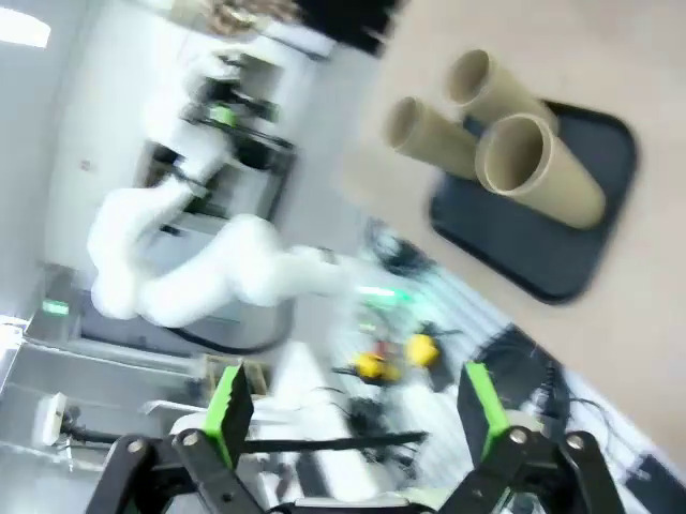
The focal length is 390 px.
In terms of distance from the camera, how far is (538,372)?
1.849 feet

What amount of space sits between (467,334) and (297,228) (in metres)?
3.02

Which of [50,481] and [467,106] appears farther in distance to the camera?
[50,481]

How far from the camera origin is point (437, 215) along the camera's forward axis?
664mm

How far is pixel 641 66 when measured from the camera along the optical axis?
0.35 metres

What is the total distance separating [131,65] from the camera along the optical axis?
124.93 inches

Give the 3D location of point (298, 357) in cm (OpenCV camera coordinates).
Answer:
(-14.6, 28.9, 122.3)

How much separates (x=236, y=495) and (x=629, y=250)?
1.512 ft

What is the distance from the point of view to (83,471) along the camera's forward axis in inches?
96.09

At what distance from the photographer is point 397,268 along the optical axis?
92.7 cm

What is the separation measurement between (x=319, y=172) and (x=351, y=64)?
110.2 centimetres

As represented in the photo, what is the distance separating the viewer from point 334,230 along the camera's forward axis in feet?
9.81

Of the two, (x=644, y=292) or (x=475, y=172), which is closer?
(x=644, y=292)

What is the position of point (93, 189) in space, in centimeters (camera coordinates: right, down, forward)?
(-269.9, -84.7, 352.7)

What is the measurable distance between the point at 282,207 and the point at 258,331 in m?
1.34

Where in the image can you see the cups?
(537, 170)

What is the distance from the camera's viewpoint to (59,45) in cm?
228.3

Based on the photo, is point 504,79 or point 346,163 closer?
point 504,79
